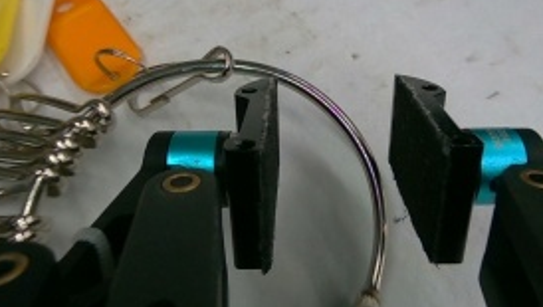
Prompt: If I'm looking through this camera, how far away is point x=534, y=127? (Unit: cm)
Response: 12.3

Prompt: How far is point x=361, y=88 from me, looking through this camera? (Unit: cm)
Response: 13.1

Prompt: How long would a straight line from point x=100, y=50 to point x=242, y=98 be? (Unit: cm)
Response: 6.5

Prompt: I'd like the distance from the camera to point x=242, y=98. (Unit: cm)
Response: 9.5

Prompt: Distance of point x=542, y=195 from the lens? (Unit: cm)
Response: 6.5

